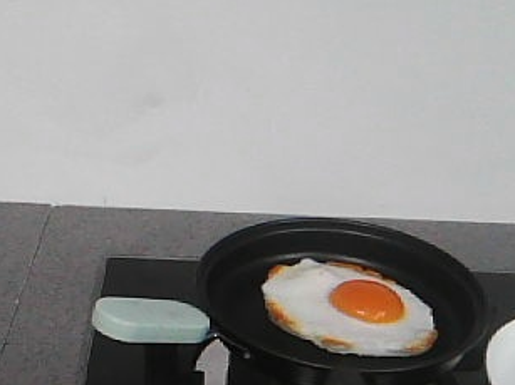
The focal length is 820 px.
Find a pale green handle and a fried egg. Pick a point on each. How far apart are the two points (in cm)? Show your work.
Pale green handle: pixel (119, 318), depth ≈ 39.3 cm
Fried egg: pixel (336, 305), depth ≈ 47.8 cm
Offset across the image ≈ 12.2 cm
Depth offset = 47.8 - 39.3 = 8.5 cm
Distance = √(offset across the image² + depth offset²) = √(12.2² + 8.5²) = 14.9 cm
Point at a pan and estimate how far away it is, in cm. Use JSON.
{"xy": [232, 272], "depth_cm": 51.6}
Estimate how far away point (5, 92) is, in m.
0.711
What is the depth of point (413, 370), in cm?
41.0
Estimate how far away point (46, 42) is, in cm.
68.7
